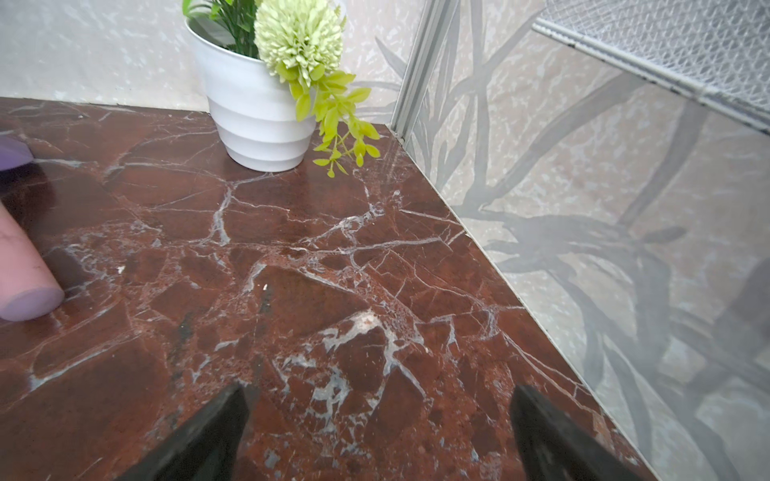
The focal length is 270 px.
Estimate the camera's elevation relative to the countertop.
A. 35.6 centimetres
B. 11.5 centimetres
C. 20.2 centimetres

C.

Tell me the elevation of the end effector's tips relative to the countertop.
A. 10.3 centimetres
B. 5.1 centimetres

A.

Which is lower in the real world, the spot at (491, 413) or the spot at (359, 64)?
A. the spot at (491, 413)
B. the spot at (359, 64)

A.

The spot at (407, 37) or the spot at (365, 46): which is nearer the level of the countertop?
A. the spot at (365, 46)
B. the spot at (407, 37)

A.

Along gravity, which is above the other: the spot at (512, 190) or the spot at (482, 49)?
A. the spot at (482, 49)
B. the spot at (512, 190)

A.

